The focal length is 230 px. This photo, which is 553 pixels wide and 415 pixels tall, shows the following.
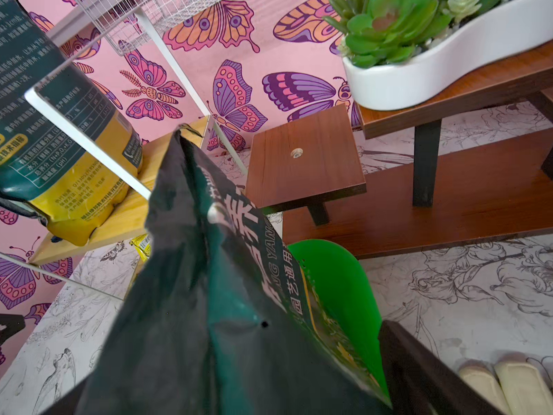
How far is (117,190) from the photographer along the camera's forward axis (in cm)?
31.5

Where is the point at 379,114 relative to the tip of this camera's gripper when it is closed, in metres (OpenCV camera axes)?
(0.085, -0.120, 0.095)

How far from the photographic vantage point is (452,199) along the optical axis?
354mm

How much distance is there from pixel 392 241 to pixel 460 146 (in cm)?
21.6

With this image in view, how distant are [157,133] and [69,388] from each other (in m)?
0.633

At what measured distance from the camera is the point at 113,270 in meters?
0.597

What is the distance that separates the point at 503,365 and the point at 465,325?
43 millimetres

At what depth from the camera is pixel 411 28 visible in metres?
0.144

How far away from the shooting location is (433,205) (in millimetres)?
360

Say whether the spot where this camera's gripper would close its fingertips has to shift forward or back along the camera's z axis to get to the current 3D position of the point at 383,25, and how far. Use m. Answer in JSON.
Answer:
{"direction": "forward", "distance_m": 0.053}

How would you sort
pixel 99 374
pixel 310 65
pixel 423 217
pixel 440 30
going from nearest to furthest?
pixel 99 374 → pixel 440 30 → pixel 423 217 → pixel 310 65

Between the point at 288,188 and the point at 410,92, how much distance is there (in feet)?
0.500

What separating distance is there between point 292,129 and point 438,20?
21.8 centimetres

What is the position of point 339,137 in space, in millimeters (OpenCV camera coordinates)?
(81, -84, 300)

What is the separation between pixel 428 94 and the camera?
169 mm

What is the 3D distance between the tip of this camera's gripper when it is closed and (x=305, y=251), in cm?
22.2

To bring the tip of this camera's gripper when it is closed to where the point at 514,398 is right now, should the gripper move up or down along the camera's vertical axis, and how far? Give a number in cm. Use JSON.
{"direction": "down", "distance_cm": 11.9}

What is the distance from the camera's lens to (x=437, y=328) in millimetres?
292

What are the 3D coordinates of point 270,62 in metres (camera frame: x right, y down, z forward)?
(-0.015, -0.295, 0.505)

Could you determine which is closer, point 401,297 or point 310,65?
point 401,297

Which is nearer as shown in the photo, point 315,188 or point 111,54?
point 315,188

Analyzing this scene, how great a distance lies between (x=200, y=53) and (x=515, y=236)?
2.102 feet

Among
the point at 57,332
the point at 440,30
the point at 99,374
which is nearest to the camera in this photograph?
the point at 99,374

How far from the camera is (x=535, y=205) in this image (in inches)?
12.21

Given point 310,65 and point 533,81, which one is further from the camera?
point 310,65

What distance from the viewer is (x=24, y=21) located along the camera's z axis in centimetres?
24.3

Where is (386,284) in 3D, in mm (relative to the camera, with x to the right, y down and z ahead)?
(158, 102, 339)
